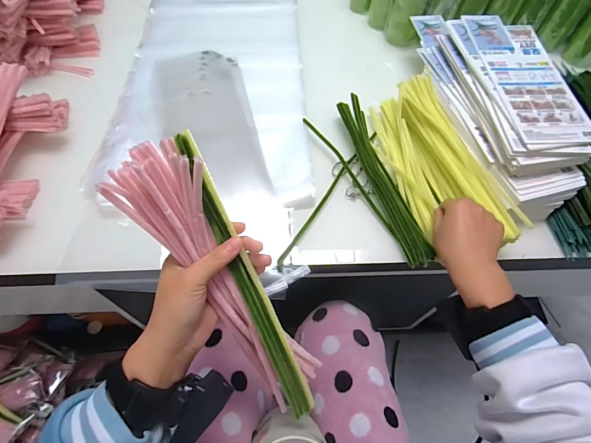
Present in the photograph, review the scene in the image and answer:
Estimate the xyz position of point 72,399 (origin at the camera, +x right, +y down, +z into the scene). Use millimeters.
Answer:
(-192, 154, 297)

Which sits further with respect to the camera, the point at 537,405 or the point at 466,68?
the point at 466,68

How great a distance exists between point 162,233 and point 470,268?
316 millimetres

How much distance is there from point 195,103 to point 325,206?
0.962 feet

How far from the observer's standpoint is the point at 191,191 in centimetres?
26.8

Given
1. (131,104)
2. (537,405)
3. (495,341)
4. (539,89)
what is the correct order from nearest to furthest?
(537,405), (495,341), (539,89), (131,104)

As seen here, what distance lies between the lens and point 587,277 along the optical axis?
1024 mm

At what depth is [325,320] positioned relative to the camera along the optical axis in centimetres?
53.1

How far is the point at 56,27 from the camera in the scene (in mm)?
646

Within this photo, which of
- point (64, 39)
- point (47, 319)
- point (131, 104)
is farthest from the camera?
point (47, 319)

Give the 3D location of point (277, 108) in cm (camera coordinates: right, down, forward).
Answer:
(-3.2, -19.6, 59.7)

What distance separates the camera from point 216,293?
1.030ft

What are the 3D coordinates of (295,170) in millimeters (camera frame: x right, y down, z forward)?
(0, -78, 527)

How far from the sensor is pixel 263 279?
442 millimetres

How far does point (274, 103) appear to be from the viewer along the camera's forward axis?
60.3cm

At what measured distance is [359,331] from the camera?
514 mm

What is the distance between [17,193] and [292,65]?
1.629 feet

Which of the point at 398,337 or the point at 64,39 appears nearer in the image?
the point at 64,39

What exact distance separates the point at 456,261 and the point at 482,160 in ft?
0.648

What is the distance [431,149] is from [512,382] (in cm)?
34.5

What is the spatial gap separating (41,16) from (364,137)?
623 mm

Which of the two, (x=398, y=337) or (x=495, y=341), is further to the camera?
(x=398, y=337)

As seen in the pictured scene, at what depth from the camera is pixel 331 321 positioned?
0.526m
